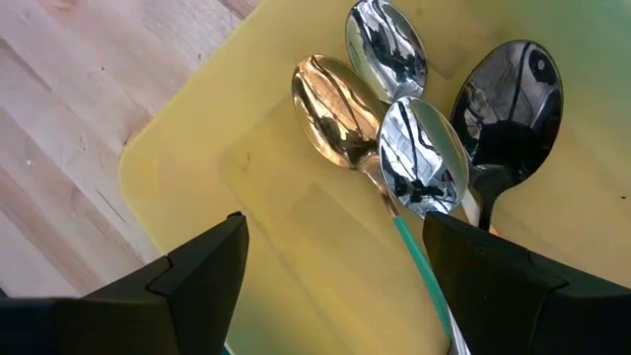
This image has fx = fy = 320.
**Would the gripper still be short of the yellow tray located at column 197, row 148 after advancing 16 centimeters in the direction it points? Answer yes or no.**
no

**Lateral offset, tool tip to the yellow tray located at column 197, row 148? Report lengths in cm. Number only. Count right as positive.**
-8.7

